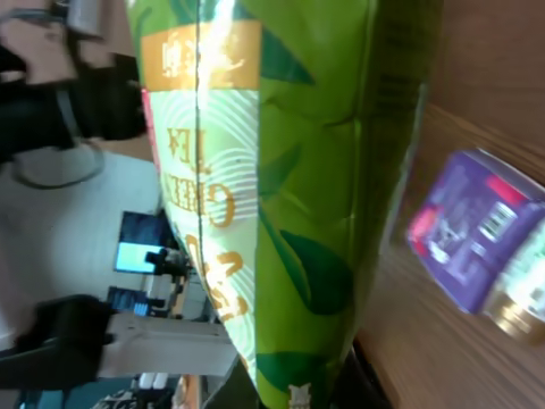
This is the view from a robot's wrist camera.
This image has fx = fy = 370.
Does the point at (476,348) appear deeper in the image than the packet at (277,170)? Yes
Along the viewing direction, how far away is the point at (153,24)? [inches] Approx. 2.6 inches
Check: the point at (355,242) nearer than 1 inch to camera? No
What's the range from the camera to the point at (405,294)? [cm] Approx. 49.4 centimetres
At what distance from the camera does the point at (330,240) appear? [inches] Approx. 2.6 inches
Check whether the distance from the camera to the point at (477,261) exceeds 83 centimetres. No
